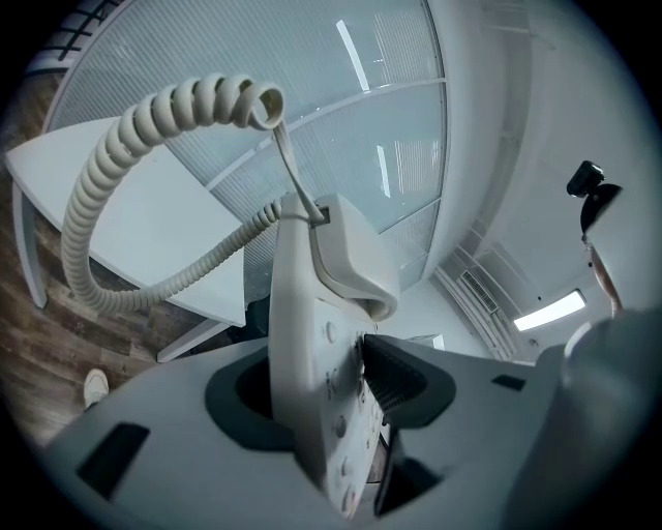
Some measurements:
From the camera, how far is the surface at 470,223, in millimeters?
Roughly 2069 millimeters.
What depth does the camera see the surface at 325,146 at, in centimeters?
The camera is 68.3 centimeters from the surface at 325,146.
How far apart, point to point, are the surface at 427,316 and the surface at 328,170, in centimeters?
roughly 332.1 centimeters
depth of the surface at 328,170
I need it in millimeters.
Looks like 788 millimeters.
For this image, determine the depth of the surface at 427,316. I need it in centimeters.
It's roughly 287.6 centimeters from the lens.
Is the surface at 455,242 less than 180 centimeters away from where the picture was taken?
no
